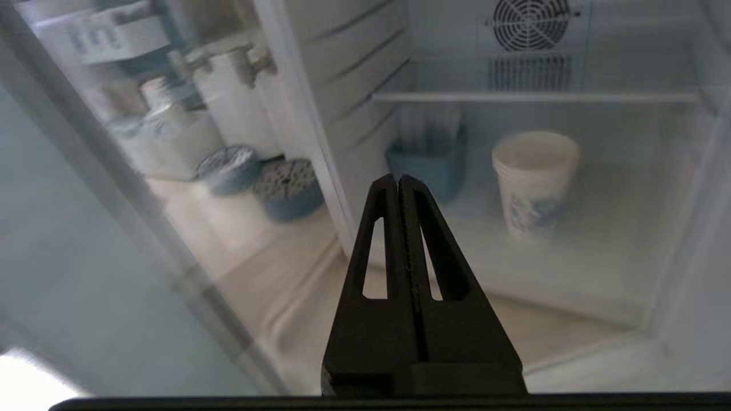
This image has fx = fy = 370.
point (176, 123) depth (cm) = 80.8
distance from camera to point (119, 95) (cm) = 94.4
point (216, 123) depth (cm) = 87.7
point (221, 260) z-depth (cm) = 59.8
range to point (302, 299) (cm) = 46.7
